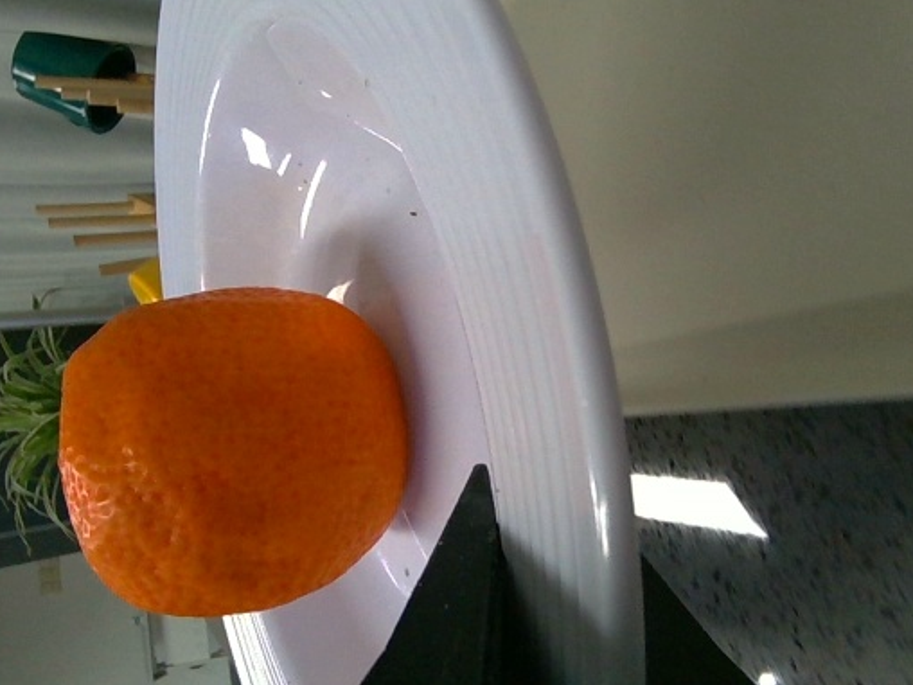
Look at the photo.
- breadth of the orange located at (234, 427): 6.3 centimeters
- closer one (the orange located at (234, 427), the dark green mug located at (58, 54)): the orange
